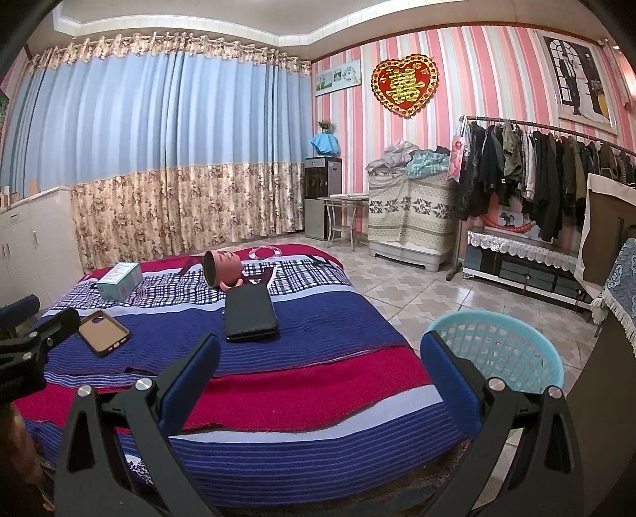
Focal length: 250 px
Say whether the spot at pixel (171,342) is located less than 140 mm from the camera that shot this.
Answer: no
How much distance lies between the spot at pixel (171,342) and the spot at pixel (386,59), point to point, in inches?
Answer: approx. 123.4 in
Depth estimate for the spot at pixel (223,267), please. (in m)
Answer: approx. 0.455 m
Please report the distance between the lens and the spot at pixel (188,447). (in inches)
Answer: approx. 5.9 in
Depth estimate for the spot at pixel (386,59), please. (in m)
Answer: approx. 2.019 m
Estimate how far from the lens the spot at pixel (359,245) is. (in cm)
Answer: approx. 268.4 cm
